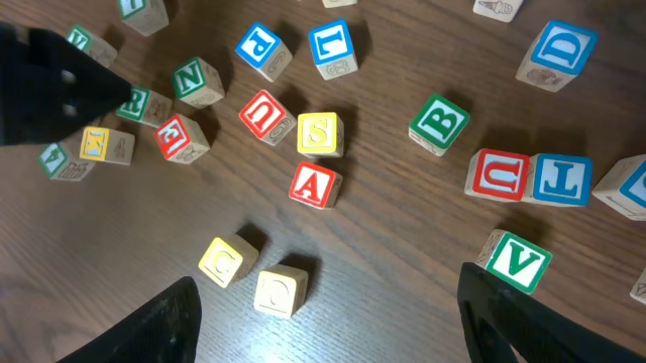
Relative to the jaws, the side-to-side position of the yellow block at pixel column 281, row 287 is 29 mm left.
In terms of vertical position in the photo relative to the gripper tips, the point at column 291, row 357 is further down.
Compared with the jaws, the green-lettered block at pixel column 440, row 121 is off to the right.
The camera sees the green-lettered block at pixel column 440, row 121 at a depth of 222 mm.
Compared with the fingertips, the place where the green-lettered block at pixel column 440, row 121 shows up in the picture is higher.
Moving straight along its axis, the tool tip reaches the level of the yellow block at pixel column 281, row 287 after 114 mm.
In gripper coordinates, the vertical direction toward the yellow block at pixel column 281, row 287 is down.
